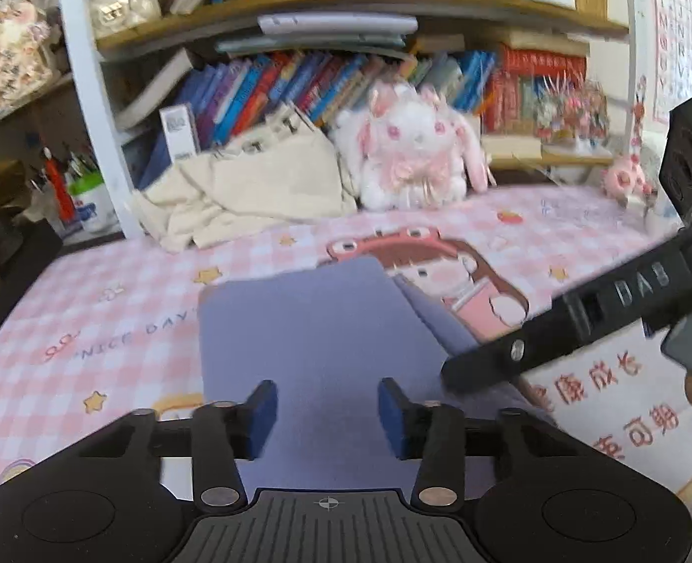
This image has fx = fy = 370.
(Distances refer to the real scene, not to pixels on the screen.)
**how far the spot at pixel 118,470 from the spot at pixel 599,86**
around 33.4 inches

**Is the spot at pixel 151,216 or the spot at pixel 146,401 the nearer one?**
the spot at pixel 146,401

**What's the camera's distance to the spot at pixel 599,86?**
around 21.1 inches

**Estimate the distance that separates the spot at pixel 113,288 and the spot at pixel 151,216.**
around 4.7 inches

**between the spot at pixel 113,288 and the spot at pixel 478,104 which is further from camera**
the spot at pixel 478,104

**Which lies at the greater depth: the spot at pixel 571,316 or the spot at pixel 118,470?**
the spot at pixel 571,316

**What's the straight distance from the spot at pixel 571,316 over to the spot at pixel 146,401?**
around 12.1 inches

